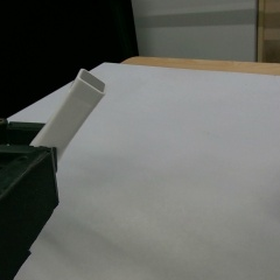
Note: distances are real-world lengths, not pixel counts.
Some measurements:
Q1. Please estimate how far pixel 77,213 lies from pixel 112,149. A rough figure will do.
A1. About 100 millimeters apart.

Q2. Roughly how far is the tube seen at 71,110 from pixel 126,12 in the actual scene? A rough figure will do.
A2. Roughly 1496 millimeters in a straight line.

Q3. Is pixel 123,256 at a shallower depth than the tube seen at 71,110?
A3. No.

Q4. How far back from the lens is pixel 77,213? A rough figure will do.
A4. Depth: 258 millimeters.

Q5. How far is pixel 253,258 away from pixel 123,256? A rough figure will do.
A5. I get 101 millimeters.

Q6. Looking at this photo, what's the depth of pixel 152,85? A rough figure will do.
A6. Its depth is about 465 millimeters.

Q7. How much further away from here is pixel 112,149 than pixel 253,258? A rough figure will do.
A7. The gap is 153 millimeters.

